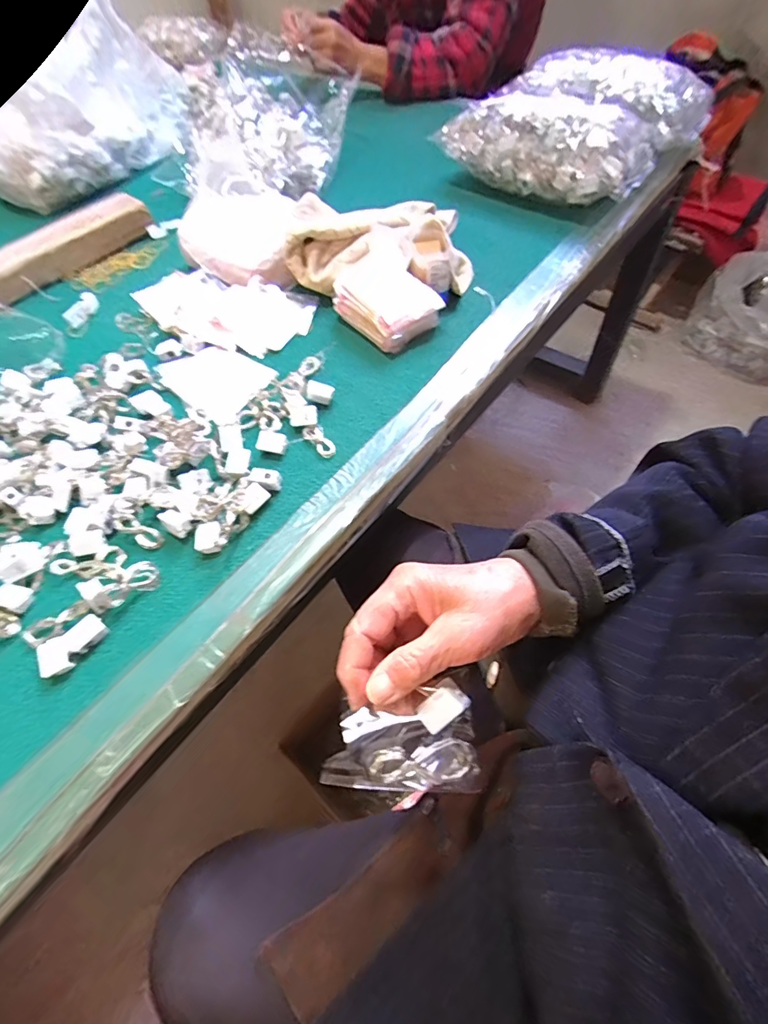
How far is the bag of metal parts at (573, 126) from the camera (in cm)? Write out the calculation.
Edges: (487, 186), (678, 64)
True span: about 34.1 cm
Span in pixels = sqrt((678 - 487)^2 + (186 - 64)^2) = 227 px
Focal length: about 460 px
Depth = focal length * true span / span in pixels = 460 * 34.1 / 227 = 69.1 cm
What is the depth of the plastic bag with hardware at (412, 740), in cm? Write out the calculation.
Edges: (320, 770), (480, 769)
True span: about 8.9 cm
Span in pixels = sqrt((480 - 320)^2 + (770 - 769)^2) = 160 px
Depth = focal length * true span / span in pixels = 460 * 8.9 / 160 = 25.6 cm
